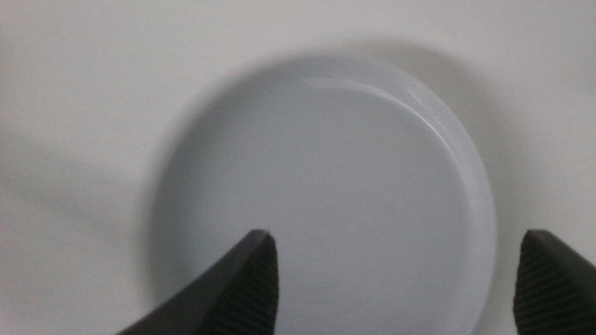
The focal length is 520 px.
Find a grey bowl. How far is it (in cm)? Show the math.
Position in the image: (322, 196)
Endpoints: (157, 194), (491, 194)
Size in the image = 491 − 157 = 334 px
Actual size ≈ 17.8 cm
Depth = focal length × actual size / size in the image = 520 × 17.8 / 334 = 27.7 cm
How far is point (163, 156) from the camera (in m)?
0.30
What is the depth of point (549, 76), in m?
0.26
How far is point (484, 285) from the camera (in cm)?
23.2
